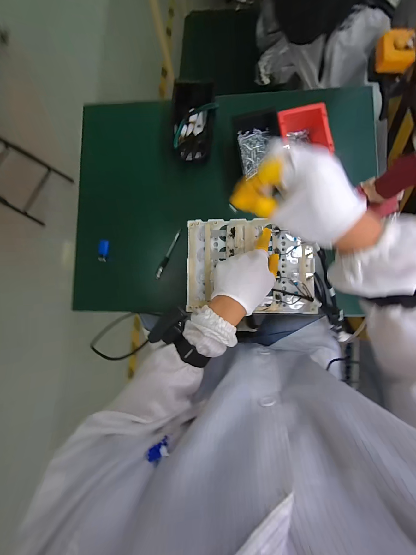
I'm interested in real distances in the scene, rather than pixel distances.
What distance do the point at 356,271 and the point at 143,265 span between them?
2.388 ft

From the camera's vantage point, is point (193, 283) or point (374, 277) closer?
point (374, 277)

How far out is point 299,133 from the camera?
578 millimetres

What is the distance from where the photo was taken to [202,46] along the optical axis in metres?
1.526

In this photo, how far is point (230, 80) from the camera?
1.761 m

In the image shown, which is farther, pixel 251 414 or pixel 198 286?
pixel 198 286

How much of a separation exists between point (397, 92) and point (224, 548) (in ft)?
3.363

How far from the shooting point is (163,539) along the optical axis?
162 millimetres

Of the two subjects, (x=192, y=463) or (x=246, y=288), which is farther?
(x=246, y=288)

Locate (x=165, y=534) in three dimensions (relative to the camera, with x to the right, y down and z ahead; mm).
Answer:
(-32, 195, 165)

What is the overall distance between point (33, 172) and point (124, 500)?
168.3cm

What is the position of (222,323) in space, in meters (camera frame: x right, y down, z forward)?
(0.021, 0.069, 0.329)

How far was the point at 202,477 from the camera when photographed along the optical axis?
0.198 m

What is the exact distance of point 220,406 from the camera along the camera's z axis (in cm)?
27.4

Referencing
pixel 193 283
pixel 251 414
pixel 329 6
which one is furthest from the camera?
pixel 329 6

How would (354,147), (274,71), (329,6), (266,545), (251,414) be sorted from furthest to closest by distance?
1. (274,71)
2. (354,147)
3. (329,6)
4. (251,414)
5. (266,545)

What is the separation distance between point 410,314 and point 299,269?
181 mm

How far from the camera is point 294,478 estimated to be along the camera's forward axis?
18.4cm

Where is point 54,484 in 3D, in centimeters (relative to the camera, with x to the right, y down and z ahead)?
(-17.1, 23.1, 24.2)

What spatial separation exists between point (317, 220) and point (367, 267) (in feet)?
0.239

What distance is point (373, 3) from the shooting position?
20.00 inches

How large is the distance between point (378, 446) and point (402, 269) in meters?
0.160

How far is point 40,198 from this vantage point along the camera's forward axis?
140.3cm
